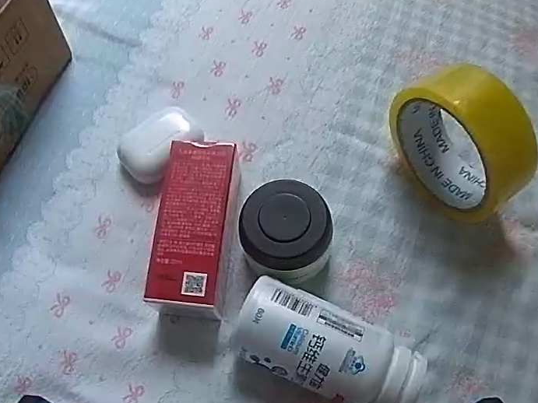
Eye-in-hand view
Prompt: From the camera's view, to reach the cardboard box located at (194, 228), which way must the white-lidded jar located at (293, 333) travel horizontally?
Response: left

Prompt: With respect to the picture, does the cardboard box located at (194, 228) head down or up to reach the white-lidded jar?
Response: down

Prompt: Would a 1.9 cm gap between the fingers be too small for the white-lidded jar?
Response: Yep

